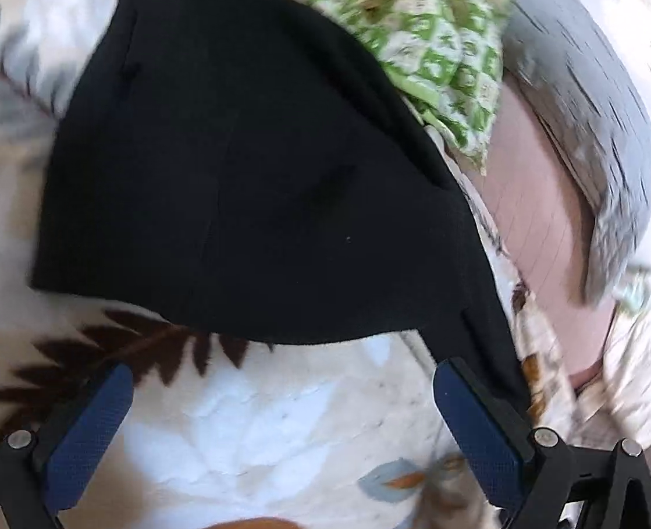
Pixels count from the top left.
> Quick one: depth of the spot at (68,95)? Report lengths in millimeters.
120 mm from the camera.
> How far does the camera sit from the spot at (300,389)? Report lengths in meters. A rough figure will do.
The camera is 0.17 m from the spot at (300,389).
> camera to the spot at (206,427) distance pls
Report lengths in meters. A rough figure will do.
Its depth is about 0.13 m.
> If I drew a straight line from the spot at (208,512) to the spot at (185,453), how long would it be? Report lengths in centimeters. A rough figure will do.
Roughly 3 cm in a straight line.
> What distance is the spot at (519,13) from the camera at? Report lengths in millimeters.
Roughly 358 mm from the viewpoint.
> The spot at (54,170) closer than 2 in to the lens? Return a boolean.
false
